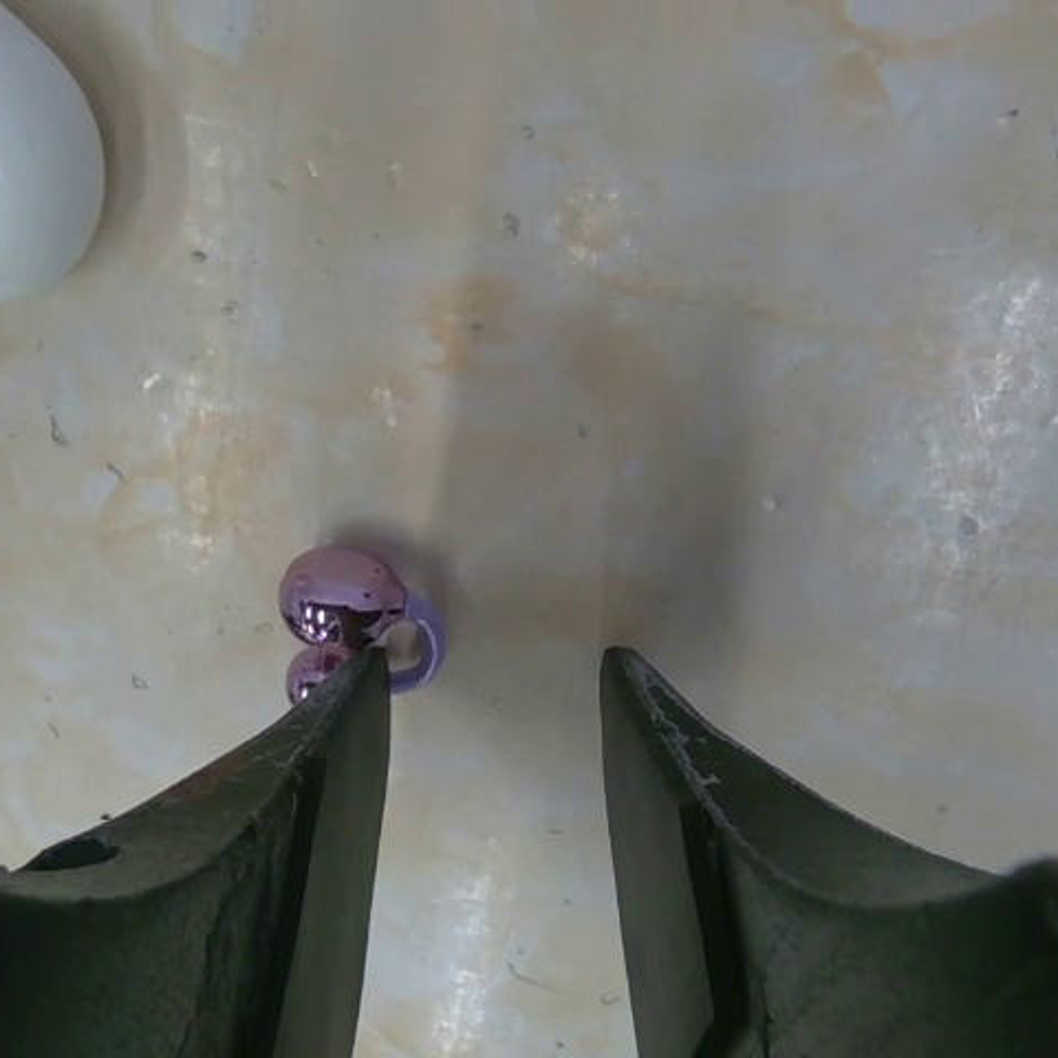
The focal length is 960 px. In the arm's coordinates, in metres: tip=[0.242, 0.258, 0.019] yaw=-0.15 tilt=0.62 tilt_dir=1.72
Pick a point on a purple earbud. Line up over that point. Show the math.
Purple earbud: pixel (347, 600)
Where the gripper would land: (503, 651)
Offset right in the image ≈ -0.023 m
Offset up in the image ≈ 0.010 m
Image right, in the arm's axes = (cos(yaw), sin(yaw)) = (cos(-0.15), sin(-0.15)) = (0.989, -0.149)
Image up, in the arm's axes = (-sin(yaw), cos(yaw)) = (0.149, 0.989)
Move = offset right × image right + offset up × image up = -0.023 × (0.989, -0.149) + 0.010 × (0.149, 0.989) = (-0.021, 0.013) m
Target = tip + move = (0.242, 0.258) + (-0.021, 0.013) = (0.221, 0.271) m
Length of the move = √((-0.021)² + 0.013²) = 0.025 m
Lined up before moving (within 0.02 m)? 0.025 ≥ 0.02, so no
